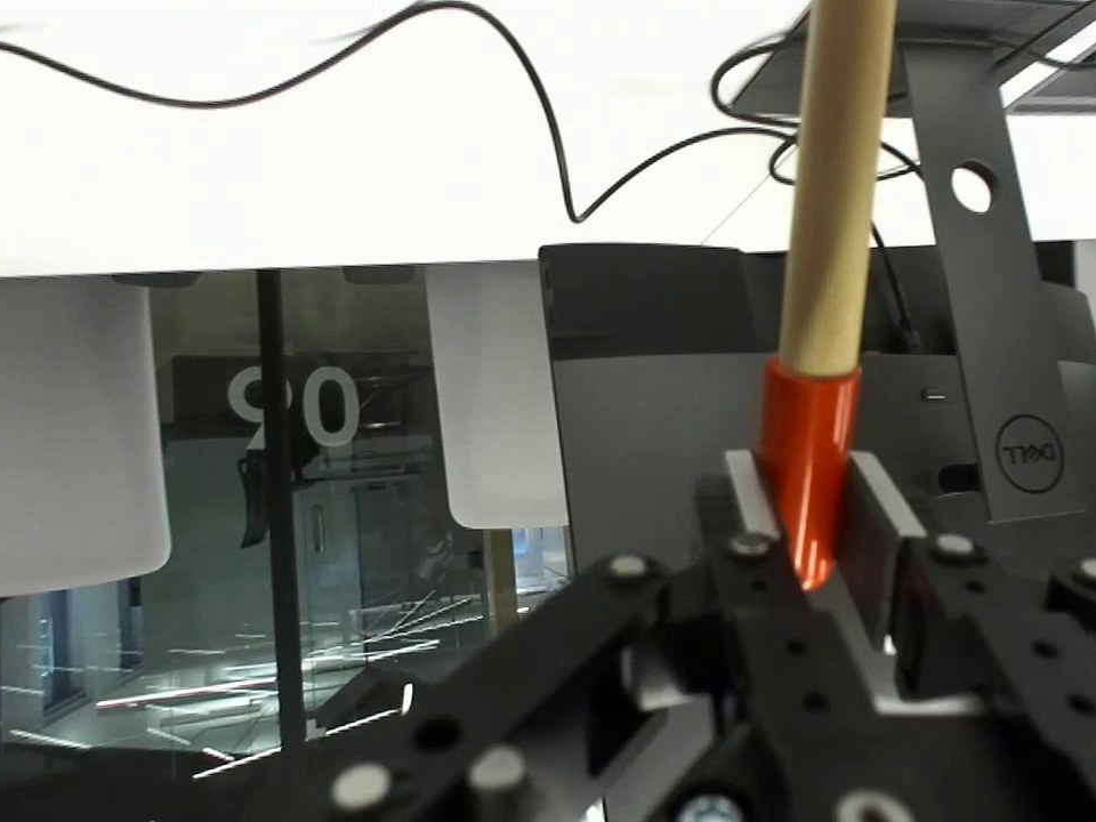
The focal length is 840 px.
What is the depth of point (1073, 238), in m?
1.31
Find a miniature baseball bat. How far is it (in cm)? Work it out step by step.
Position in the image: (838, 172)
Opposite edges: (786, 287), (864, 297)
Size in the image = √((864 - 786)² + (297 - 287)²) = 79 px
True size ≈ 1.4 cm
Depth = focal length × true size / size in the image = 840 × 1.4 / 79 = 14.9 cm
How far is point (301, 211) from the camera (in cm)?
87.5
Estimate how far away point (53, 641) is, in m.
4.35
